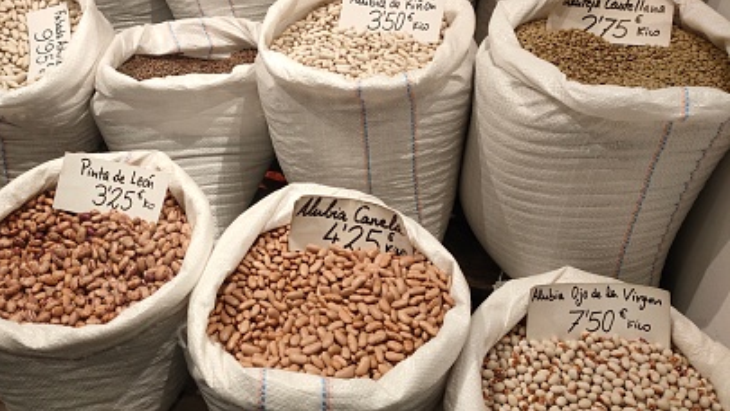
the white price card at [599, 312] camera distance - 1.55 metres
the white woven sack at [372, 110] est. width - 0.37 metres
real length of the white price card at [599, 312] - 0.19 metres
